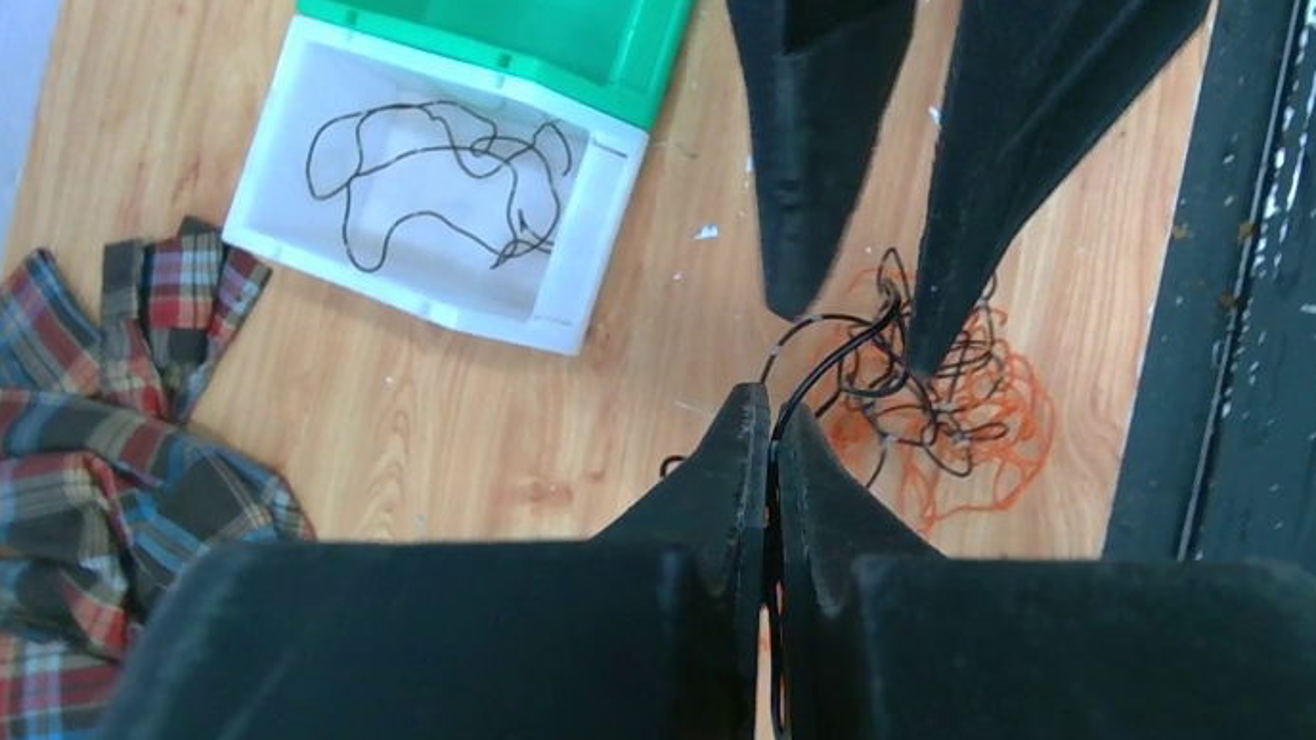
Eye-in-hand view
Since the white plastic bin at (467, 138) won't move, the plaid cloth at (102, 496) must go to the right in the image to meet it.
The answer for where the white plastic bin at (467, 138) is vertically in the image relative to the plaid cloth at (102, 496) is up.
